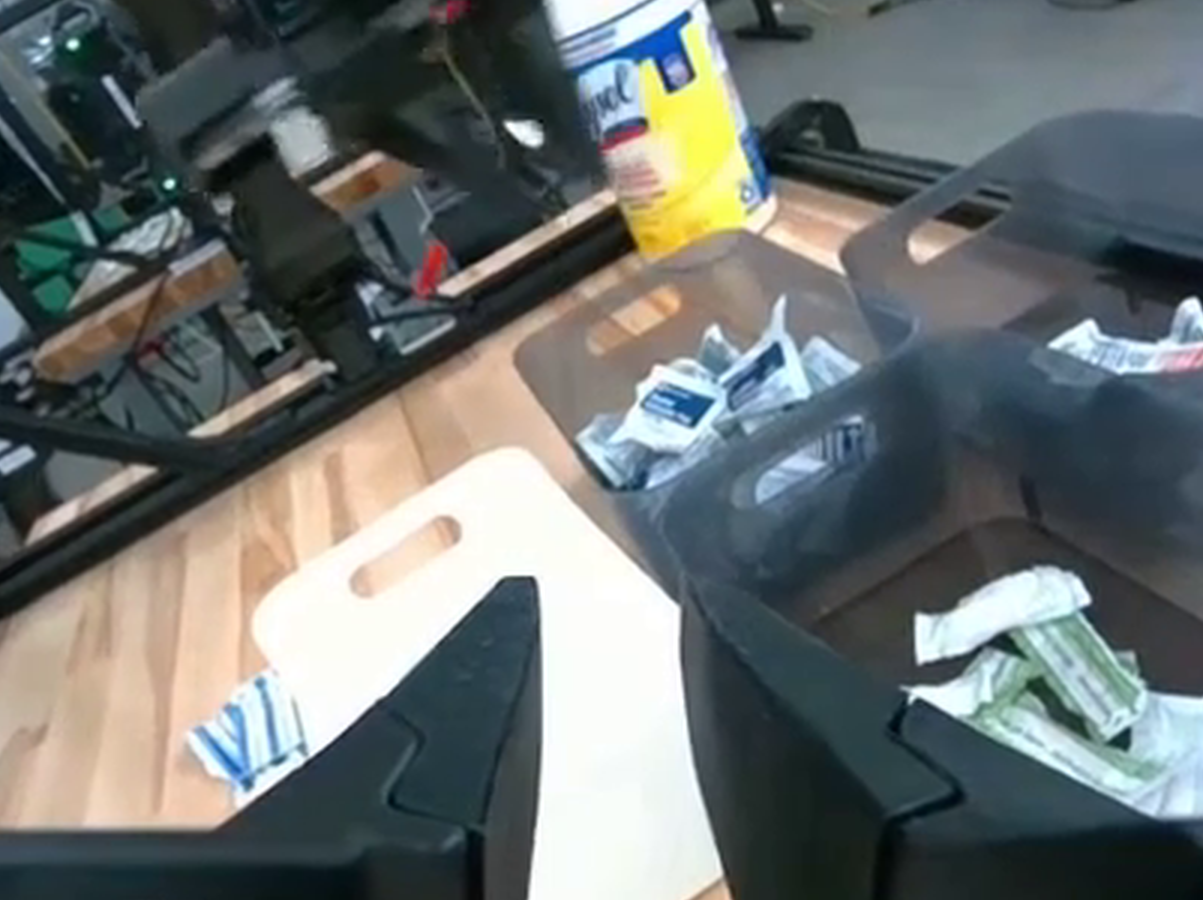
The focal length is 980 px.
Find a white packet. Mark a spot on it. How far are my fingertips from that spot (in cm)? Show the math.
Where the fingertips would meet: at (632, 629), depth ≈ 10.9 cm
White packet: at (1039, 592), depth ≈ 31.9 cm
Ahead = object depth − fingertip depth = 31.9 − 10.9 = 21.0 cm
Right of the fingertips ≈ 15.4 cm
Down from the fingertips ≈ 2.4 cm
Distance = √(ahead² + right² + down²) = √(21.0² + 15.4² + 2.4²) = 26.2 cm
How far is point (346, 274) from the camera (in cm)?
75.0
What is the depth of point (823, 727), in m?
0.072
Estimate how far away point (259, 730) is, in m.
0.483
